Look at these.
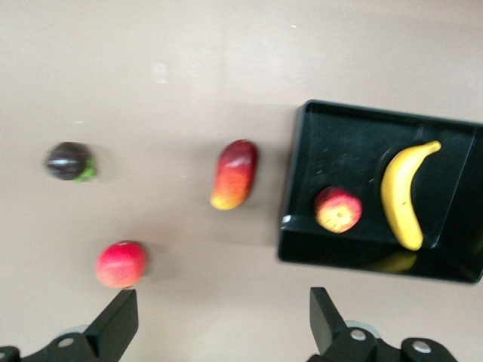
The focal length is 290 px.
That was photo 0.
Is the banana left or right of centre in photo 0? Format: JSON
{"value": "right"}

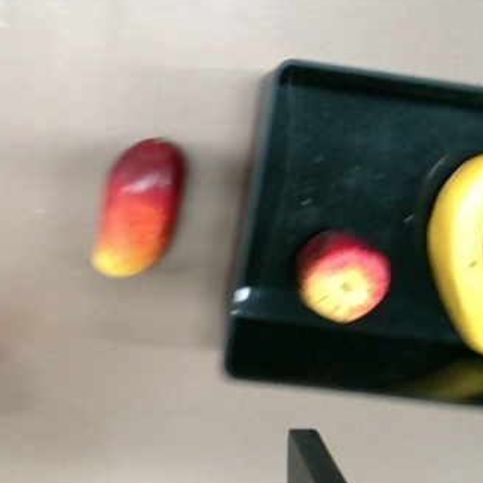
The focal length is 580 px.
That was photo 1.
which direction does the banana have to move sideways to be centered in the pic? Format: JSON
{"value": "left"}

